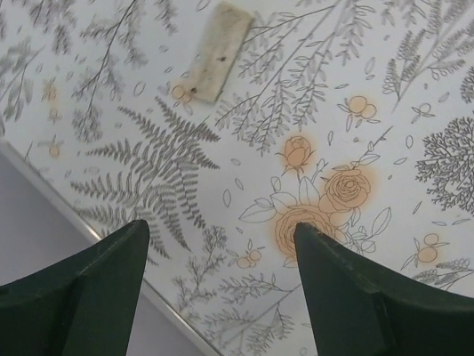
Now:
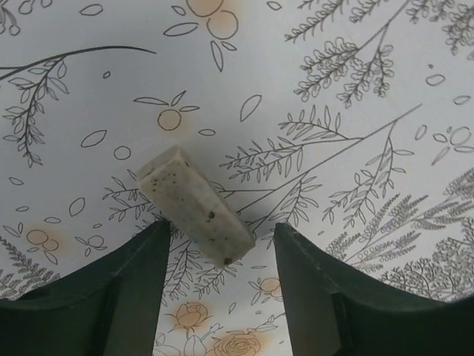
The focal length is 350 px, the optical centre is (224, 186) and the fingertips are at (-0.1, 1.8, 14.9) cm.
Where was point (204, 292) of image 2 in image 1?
[302, 123]
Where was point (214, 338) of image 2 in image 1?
[323, 178]
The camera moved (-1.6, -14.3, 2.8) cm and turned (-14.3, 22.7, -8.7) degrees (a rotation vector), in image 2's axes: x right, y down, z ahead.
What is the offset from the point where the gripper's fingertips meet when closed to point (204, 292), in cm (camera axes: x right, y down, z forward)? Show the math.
Match in image 1: (302, 123)
Lens distortion: small
Without the rotation = (302, 123) rotated by (14.3, -22.7, 8.7) degrees = (178, 30)
Disparity in y = 30 - 292 = -262 px
Pixels from centre = 30 - 186 = -156 px
Depth = (focal length × move down - pixels from centre × move ahead) / disparity = (350 × (-14.3) - (-156) × 2.8) / (-262) = (-5005 - (-436.8)) / (-262) = -4568.2 / (-262) = 17.4 cm
Right of the camera = (x - centre x) × depth / focal length = (204 - 224) × 17.4 / 350 = -1.0 cm
Down from the camera = (y - centre y) × depth / focal length = (292 - 186) × 17.4 / 350 = 5.3 cm
Offset = (right, down, depth) - fingertips = (-1.0, 5.3, 17.4) - (-0.1, 1.8, 14.9) = (-0.9, 3.5, 2.5) cm
Between the fingers? no
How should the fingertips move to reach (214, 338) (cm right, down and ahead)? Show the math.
Match in image 1: (323, 178)
Lens distortion: small
Without the rotation = (323, 178) rotated by (14.3, -22.7, 8.7) degrees = (189, 94)
Disparity in y = 94 - 338 = -244 px
Pixels from centre = 94 - 186 = -92 px
Depth = (focal length × move down - pixels from centre × move ahead) / disparity = (350 × (-14.3) - (-92) × 2.8) / (-244) = (-5005 - (-257.6)) / (-244) = -4747.4 / (-244) = 19.5 cm
Right of the camera = (x - centre x) × depth / focal length = (214 - 224) × 19.5 / 350 = -0.6 cm
Down from the camera = (y - centre y) × depth / focal length = (338 - 186) × 19.5 / 350 = 8.5 cm
Offset = (right, down, depth) - fingertips = (-0.6, 8.5, 19.5) - (-0.1, 1.8, 14.9) = (-0.5, 6.7, 4.6) cm
Between the fingers? no
